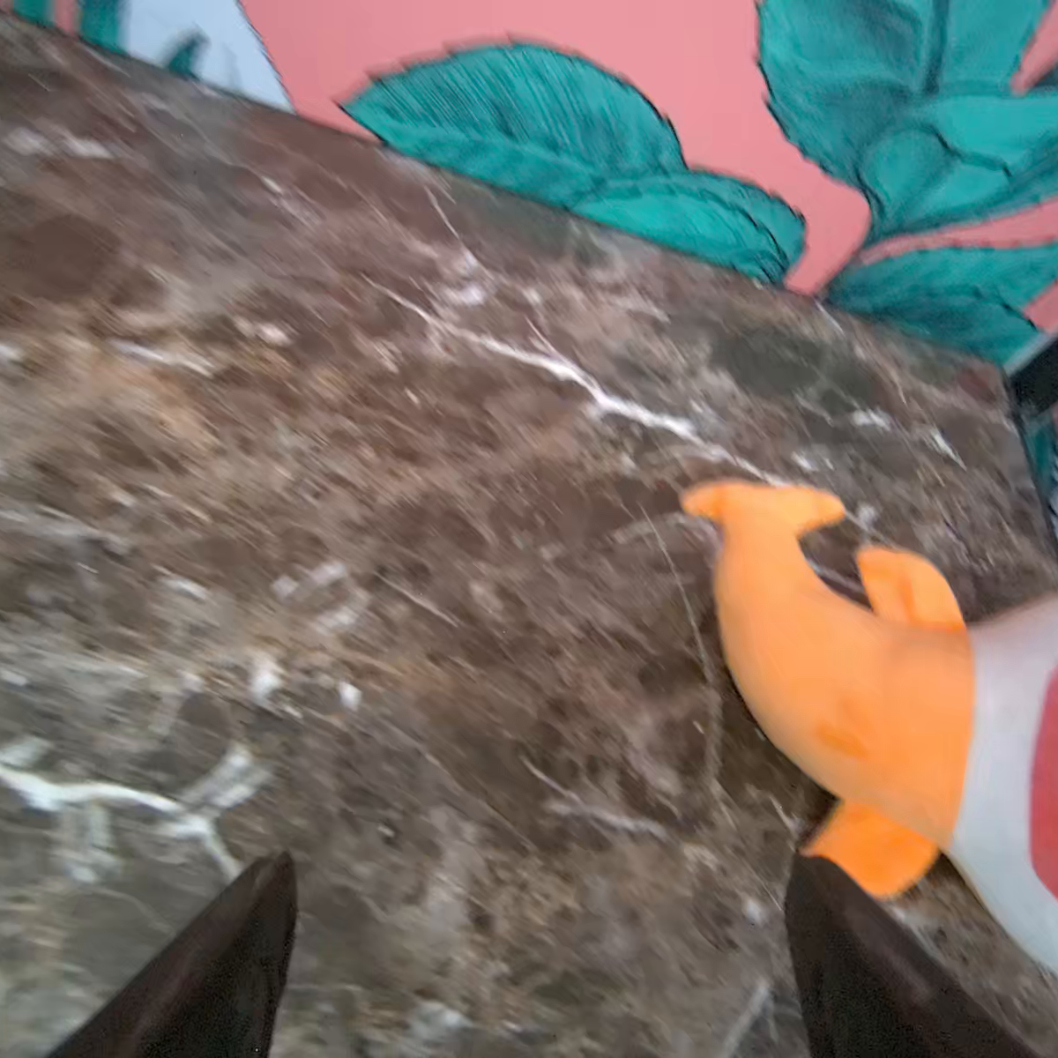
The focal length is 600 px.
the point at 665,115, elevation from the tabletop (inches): 2
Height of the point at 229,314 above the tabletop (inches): 0
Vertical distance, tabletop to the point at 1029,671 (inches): 3
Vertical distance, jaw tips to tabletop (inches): 5
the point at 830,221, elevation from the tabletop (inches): 1
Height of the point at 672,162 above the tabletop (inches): 1
